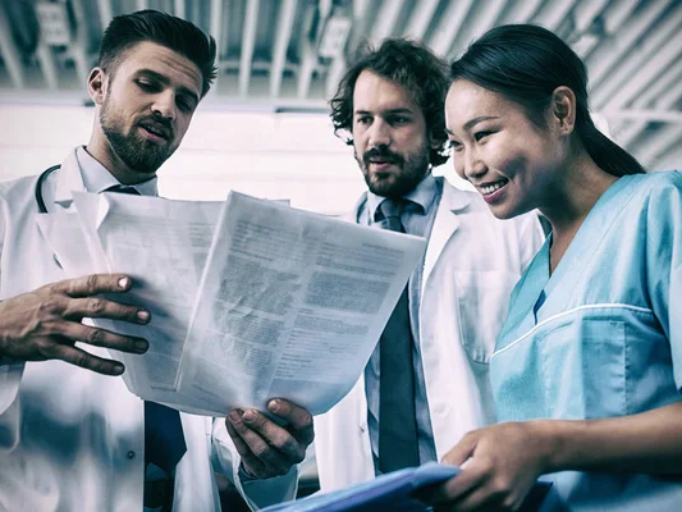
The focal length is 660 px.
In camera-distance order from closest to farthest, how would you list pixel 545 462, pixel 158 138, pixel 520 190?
pixel 545 462, pixel 520 190, pixel 158 138

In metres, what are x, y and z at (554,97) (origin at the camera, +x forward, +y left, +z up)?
(1.07, -0.35, 0.26)

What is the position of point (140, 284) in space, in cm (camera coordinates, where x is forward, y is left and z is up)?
(89, 27, -4)

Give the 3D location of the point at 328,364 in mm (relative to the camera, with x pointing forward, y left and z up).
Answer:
(961, 19, -158)

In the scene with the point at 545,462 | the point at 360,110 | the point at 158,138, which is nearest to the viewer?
the point at 545,462

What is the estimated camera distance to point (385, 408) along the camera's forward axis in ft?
4.92

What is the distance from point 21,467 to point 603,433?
879mm

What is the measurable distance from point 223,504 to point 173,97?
89cm

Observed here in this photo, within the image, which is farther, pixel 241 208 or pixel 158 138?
pixel 158 138

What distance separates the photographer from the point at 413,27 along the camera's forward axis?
3.21 meters

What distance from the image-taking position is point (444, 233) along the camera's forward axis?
1736 mm

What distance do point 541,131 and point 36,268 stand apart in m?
0.93

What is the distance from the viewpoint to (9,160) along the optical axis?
3.67 m

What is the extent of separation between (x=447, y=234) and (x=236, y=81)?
2314 mm

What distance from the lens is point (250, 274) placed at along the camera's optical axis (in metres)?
0.85

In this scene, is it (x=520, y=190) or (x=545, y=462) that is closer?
(x=545, y=462)

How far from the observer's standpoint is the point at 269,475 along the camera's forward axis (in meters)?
1.12

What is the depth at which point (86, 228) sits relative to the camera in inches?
35.0

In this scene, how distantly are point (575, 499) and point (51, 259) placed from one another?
974 mm

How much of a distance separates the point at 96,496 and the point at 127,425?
122mm

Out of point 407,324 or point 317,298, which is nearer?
point 317,298

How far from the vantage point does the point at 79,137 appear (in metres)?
3.66

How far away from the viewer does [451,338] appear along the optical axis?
5.20 feet
